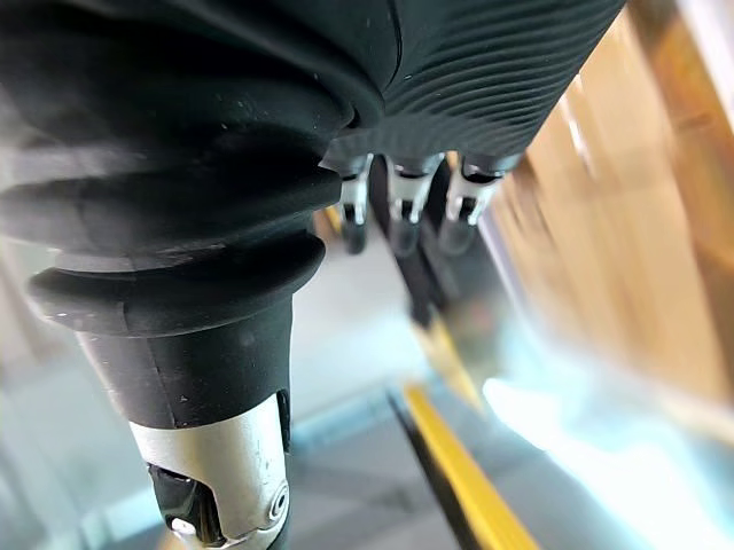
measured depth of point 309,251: 0.072 meters.
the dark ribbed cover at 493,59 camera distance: 0.065 meters.
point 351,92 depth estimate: 0.061 meters.
